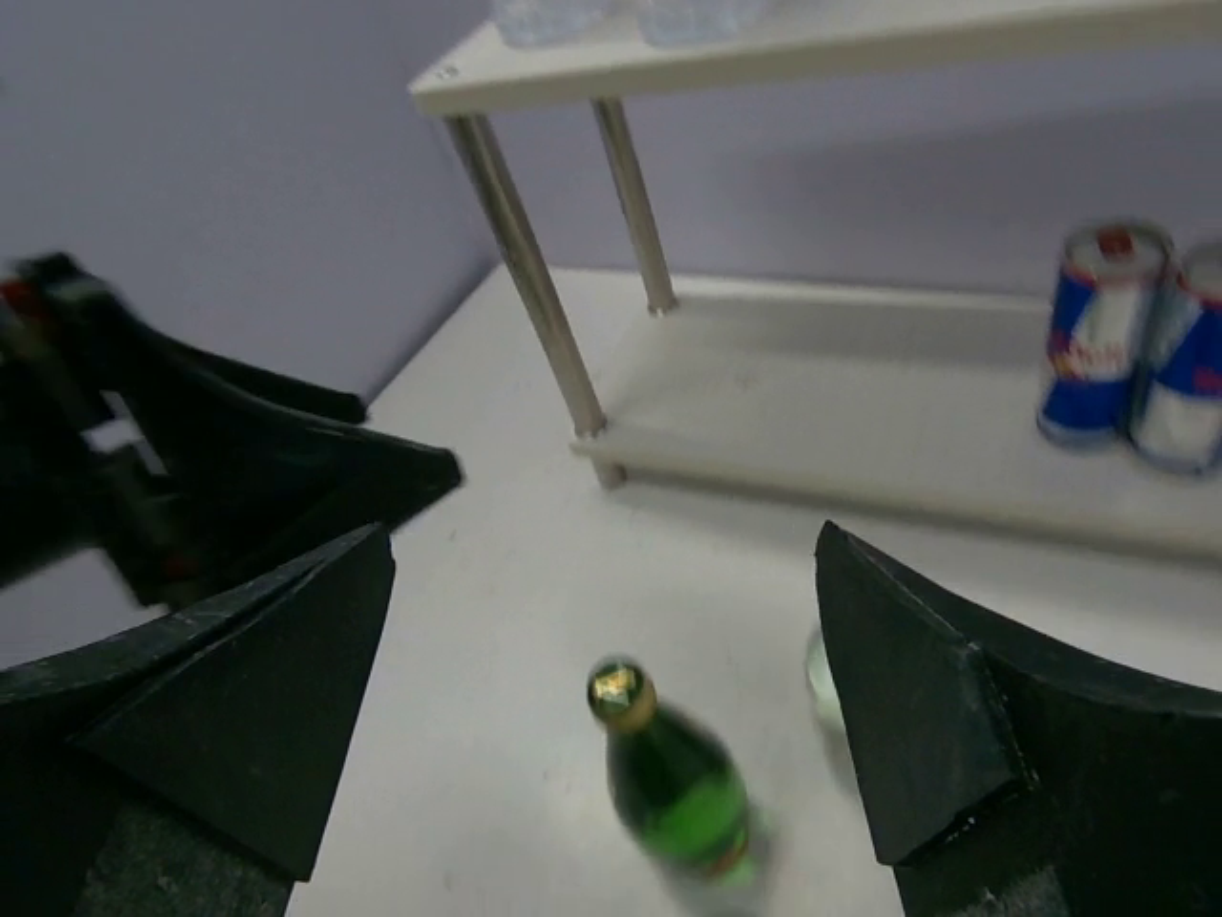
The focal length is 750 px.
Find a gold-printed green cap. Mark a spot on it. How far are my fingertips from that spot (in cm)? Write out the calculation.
Where the fingertips would meet: pixel (599, 548), depth ≈ 14.9 cm
Gold-printed green cap: pixel (621, 696), depth ≈ 31.0 cm
Forward = object depth - fingertip depth = 31.0 - 14.9 = 16.1 cm
Right of the fingertips ≈ 0.3 cm
Down from the fingertips ≈ 8.2 cm
Distance = sqrt(forward^2 + right^2 + down^2) = sqrt(16.1^2 + 0.3^2 + 8.2^2) = 18.1 cm
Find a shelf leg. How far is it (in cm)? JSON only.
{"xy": [472, 134], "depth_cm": 43.0}
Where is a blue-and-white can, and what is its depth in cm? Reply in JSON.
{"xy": [1177, 409], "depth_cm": 40.9}
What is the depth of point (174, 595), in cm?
20.2
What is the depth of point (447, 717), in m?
0.542
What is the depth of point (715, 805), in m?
0.356
